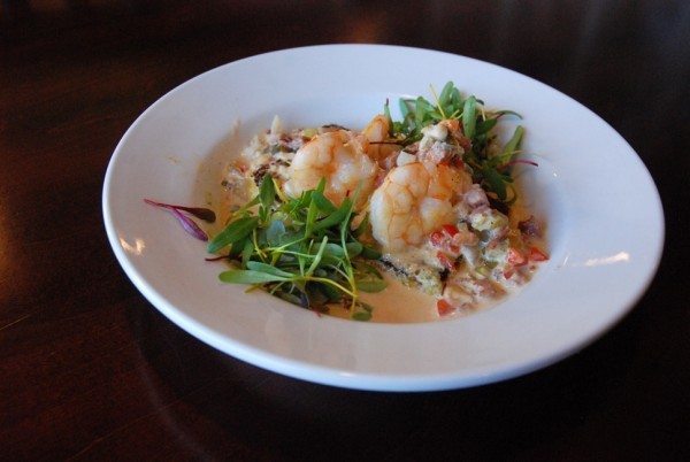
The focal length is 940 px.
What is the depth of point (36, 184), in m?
0.499
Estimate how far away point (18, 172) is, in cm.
50.9
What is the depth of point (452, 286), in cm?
45.1
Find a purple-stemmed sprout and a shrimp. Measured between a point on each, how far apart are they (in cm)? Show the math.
Purple-stemmed sprout: pixel (188, 220), depth ≈ 44.5 cm
Shrimp: pixel (415, 203), depth ≈ 45.9 cm
Offset in the image plane ≈ 10.9 cm
Depth offset = 45.9 − 44.5 = 1.4 cm
Total distance = √(offset in the image plane² + depth offset²) = √(10.9² + 1.4²) = 11.0 cm
